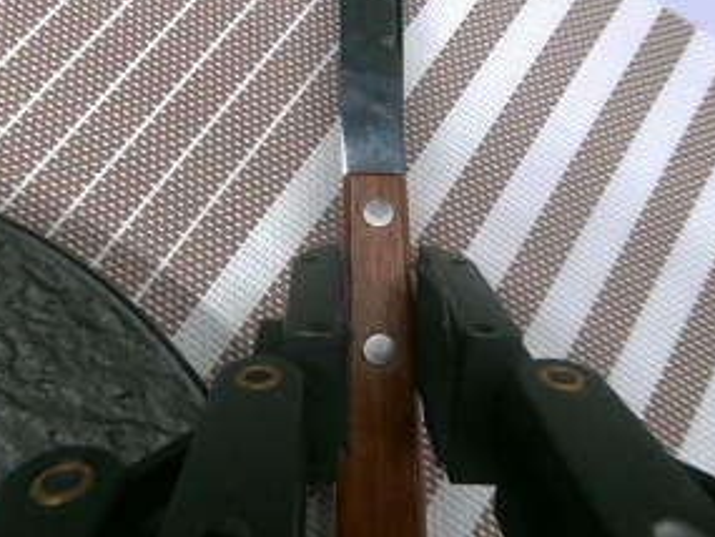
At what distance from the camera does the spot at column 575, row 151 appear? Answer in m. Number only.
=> 0.145
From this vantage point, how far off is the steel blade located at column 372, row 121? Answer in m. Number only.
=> 0.115
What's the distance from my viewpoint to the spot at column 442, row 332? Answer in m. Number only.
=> 0.084
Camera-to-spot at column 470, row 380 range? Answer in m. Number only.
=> 0.077
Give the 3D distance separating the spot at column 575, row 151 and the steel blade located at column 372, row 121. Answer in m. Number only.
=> 0.061
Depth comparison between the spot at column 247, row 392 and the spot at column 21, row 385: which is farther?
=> spot at column 21, row 385
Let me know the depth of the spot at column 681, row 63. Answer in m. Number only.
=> 0.157
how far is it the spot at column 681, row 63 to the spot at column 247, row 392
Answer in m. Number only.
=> 0.156
